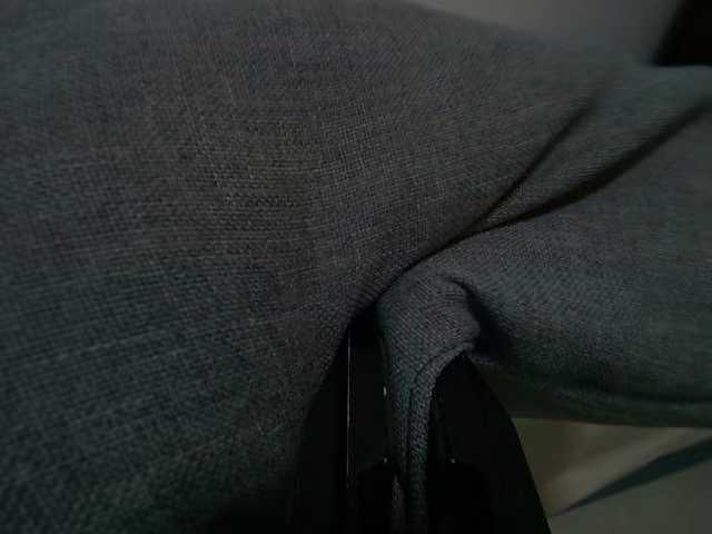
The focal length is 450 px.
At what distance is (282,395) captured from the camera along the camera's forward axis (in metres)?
0.073

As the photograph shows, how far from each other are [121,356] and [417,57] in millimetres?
80

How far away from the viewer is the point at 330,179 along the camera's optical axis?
0.082 m

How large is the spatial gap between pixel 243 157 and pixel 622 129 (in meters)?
0.090

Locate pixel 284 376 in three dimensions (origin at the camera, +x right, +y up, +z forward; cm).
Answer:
(-1.2, -1.9, 7.3)

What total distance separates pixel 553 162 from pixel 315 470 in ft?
0.267

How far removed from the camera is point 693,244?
0.099m

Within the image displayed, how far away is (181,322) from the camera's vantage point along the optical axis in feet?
0.208

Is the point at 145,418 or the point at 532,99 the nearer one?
the point at 145,418

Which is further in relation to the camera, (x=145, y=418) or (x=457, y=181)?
(x=457, y=181)

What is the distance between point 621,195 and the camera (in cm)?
10.6

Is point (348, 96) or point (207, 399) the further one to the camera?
point (348, 96)

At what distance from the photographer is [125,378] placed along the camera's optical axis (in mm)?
60

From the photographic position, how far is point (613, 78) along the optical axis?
0.375 feet

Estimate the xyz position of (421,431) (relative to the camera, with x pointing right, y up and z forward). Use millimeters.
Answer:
(10, -27, 71)

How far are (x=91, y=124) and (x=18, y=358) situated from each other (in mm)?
35

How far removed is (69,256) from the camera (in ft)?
0.203

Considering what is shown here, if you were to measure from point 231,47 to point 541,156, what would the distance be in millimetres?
68

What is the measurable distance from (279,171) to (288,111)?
12 mm

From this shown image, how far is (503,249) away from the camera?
90 mm

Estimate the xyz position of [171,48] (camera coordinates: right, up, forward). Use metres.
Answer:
(-0.032, 0.036, 0.078)
